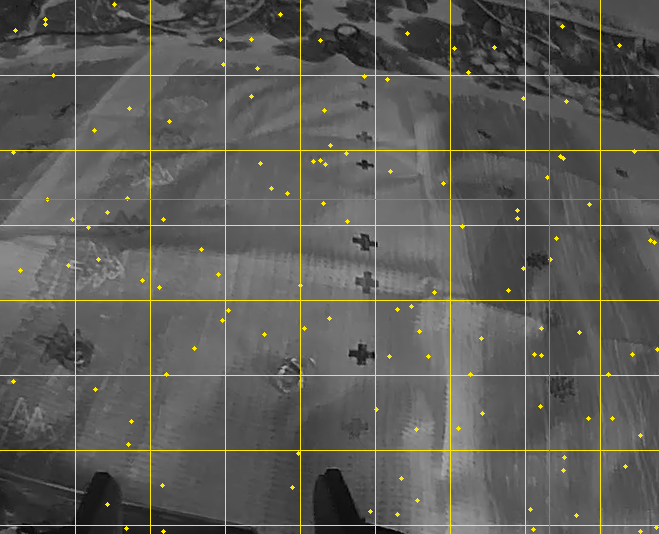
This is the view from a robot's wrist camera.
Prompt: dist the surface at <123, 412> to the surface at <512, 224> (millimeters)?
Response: ~359 millimeters

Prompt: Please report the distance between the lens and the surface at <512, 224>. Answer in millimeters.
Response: ~472 millimeters

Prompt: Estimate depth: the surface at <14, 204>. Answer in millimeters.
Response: ~418 millimeters

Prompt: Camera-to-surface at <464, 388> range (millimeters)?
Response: ~330 millimeters

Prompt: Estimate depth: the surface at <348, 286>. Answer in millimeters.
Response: ~378 millimeters

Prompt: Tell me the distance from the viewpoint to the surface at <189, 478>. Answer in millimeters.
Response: ~269 millimeters

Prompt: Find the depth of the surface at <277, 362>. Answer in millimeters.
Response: ~332 millimeters

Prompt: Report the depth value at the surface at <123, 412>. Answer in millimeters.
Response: ~291 millimeters

